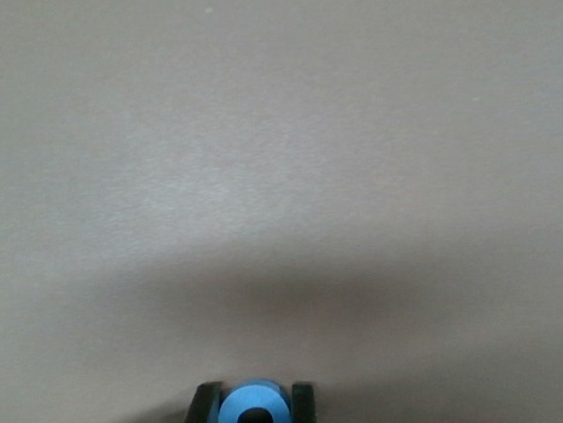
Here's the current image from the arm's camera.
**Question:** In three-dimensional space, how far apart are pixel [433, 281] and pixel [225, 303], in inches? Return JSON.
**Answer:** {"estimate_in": 2.9}

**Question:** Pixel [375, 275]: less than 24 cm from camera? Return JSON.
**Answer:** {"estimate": true}

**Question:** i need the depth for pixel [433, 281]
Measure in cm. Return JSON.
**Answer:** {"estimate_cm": 16.3}

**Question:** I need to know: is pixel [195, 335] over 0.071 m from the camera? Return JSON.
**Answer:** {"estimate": true}

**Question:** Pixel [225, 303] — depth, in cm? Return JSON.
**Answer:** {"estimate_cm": 16.0}

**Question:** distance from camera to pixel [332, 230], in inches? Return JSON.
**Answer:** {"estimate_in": 6.4}

